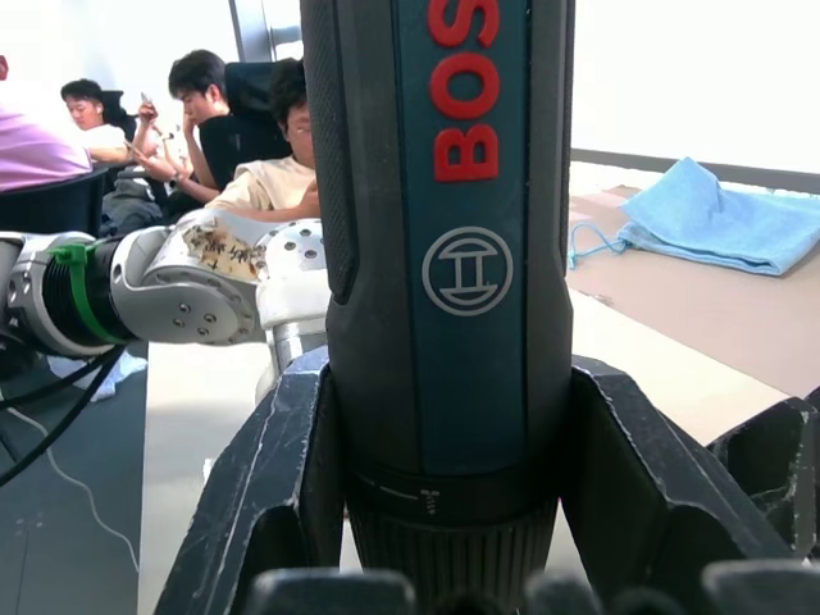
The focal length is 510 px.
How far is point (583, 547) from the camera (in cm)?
7.5
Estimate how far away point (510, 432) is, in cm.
7.0
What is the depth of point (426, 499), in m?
0.073
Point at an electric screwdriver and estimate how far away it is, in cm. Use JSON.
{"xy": [440, 96], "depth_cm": 5.7}
